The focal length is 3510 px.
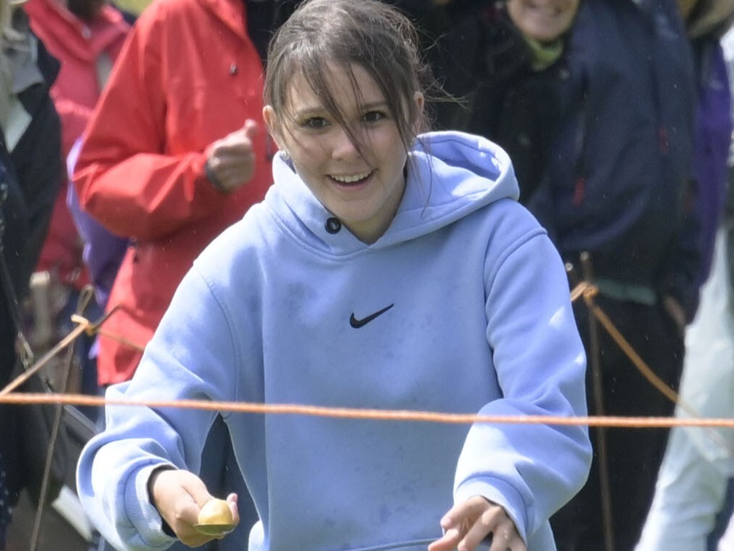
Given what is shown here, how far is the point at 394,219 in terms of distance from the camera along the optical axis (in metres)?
5.34

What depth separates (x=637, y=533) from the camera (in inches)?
366

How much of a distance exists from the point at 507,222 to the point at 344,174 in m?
0.26

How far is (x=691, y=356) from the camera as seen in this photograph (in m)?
9.63

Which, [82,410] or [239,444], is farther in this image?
[82,410]

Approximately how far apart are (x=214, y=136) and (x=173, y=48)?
0.74 feet

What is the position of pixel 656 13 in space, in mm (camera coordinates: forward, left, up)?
(8784, -724, 655)

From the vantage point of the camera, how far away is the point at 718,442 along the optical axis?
950 cm

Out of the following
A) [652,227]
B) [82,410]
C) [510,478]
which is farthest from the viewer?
[82,410]

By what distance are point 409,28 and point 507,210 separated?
621mm

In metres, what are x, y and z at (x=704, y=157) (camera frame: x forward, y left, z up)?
(9.27, -0.89, 0.31)

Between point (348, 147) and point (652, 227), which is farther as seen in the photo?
point (652, 227)

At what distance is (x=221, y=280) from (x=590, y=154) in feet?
10.9

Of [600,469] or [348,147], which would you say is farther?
[600,469]

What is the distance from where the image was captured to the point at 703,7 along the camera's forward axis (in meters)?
9.33

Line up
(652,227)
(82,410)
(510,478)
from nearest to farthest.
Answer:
(510,478), (652,227), (82,410)

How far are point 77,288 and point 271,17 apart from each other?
13.2 feet

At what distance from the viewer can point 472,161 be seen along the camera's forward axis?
5688 mm

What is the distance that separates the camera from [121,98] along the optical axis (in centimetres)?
816

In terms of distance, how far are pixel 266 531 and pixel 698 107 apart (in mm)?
4110

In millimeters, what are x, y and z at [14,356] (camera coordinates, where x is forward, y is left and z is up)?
(9793, 985, -227)

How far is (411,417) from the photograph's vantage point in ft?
16.0

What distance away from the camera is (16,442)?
952 centimetres
